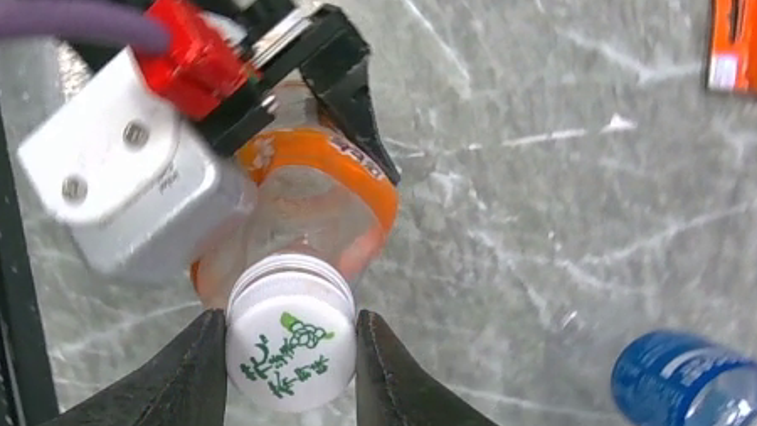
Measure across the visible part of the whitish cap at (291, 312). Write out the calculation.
Physical span ≈ 3.6 cm
Endpoints: (291, 253), (291, 411)
Span in pixels = 411 − 253 = 158 px
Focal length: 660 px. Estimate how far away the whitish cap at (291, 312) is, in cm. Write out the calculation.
Depth = focal length × physical span ÷ span in pixels = 660 × 3.6 ÷ 158 = 15.0 cm
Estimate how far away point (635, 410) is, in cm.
36.2
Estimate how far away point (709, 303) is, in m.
0.491
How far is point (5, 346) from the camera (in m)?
0.451
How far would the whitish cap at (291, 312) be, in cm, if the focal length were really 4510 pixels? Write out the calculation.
Depth = focal length × physical span ÷ span in pixels = 4510 × 3.6 ÷ 158 = 102.8 cm
